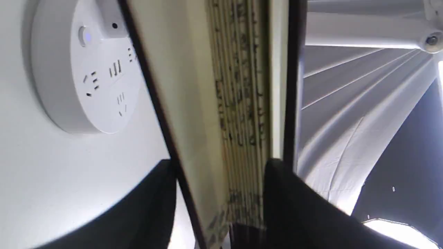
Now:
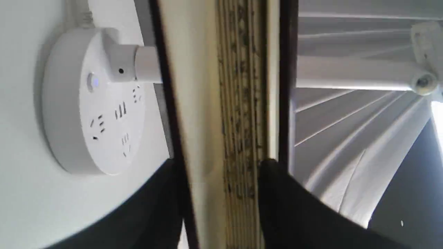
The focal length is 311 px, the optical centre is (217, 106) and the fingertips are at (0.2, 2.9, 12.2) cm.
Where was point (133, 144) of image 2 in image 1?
[129, 104]
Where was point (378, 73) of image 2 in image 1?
[387, 30]
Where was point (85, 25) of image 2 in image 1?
out of view
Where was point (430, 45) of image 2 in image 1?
[442, 1]
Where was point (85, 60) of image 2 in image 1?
[76, 10]
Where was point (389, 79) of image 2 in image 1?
[397, 37]
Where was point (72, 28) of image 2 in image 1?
out of view
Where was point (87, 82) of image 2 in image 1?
[78, 36]
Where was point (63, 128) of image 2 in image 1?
[55, 83]
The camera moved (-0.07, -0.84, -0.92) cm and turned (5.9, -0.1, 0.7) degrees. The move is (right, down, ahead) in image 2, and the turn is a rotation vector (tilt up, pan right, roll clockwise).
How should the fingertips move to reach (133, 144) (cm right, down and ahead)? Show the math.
In image 1: (129, 104)
Lens distortion: small
Corrected for the turn = (129, 104) rotated by (-5.9, 0.1, -0.7) degrees = (129, 137)
Parallax in y = 137 − 144 = -7 px, too small to triangulate
Estimated depth ≈ 34.6 cm
Right of the camera = (x − centre x) × depth ÷ focal length = (133 − 217) × 34.6 ÷ 311 = -9.3 cm
Down from the camera = (y − centre y) × depth ÷ focal length = (144 − 106) × 34.6 ÷ 311 = 4.2 cm
From the fingertips = (right, down, depth) − fingertips = (-9.3, 4.2, 34.6) − (0.2, 2.9, 12.2) = (-9.5, 1.3, 22.4) cm
Is that point where the fingertips would close? no
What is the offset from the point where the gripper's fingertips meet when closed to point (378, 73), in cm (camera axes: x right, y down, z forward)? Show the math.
In image 1: (387, 30)
Lens distortion: small, but the point shifts too little to triangulate reliably
Estimated depth ≈ 28.5 cm
Right of the camera ≈ 14.6 cm
Down from the camera ≈ -3.0 cm
From the fingertips = (right, down, depth) − fingertips = (14.6, -3.0, 28.5) − (0.2, 2.9, 12.2) = (14.4, -5.9, 16.3) cm
Is that point where the fingertips would close? no
